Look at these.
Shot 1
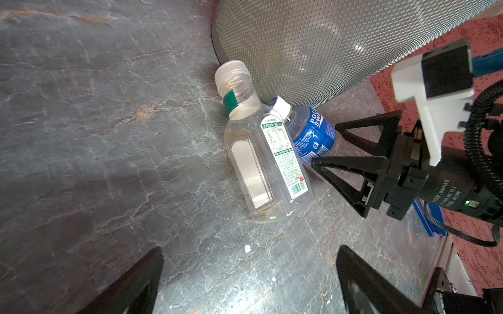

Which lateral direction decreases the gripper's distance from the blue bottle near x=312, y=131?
Right.
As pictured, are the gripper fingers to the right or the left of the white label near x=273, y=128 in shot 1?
Left.
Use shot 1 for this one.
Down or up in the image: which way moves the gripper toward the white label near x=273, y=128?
Up.
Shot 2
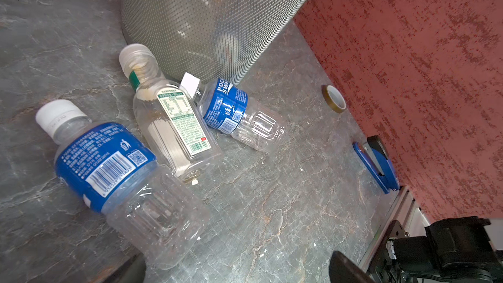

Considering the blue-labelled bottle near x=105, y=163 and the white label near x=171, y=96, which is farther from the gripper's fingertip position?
The white label.
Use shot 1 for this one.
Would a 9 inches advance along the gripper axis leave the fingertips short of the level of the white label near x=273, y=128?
No.
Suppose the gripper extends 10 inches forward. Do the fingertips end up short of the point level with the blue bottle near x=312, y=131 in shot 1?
No.
